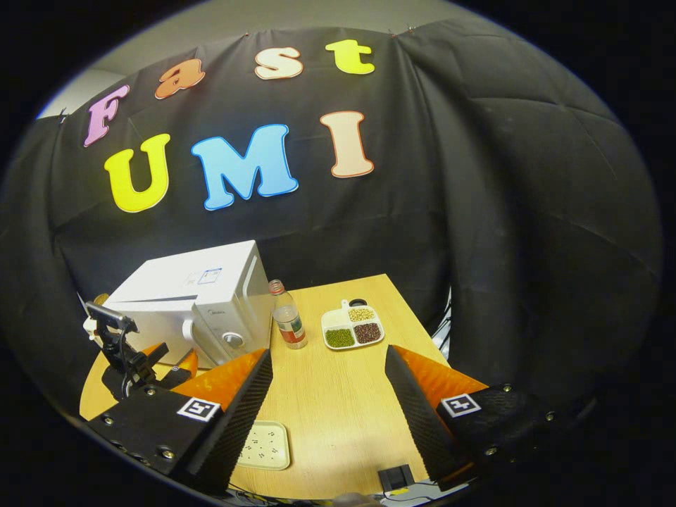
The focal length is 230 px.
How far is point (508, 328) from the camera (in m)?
0.56
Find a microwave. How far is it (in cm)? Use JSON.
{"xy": [194, 298], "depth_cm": 39.0}
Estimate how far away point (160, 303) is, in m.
0.37
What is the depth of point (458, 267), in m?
0.73
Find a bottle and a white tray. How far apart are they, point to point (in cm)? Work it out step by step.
Bottle: at (285, 314), depth ≈ 48.7 cm
White tray: at (335, 319), depth ≈ 60.7 cm
Offset in the image plane ≈ 12.7 cm
Depth offset = 60.7 - 48.7 = 12.0 cm
Straight-line distance = √(offset in the image plane² + depth offset²) = √(12.7² + 12.0²) = 17.5 cm
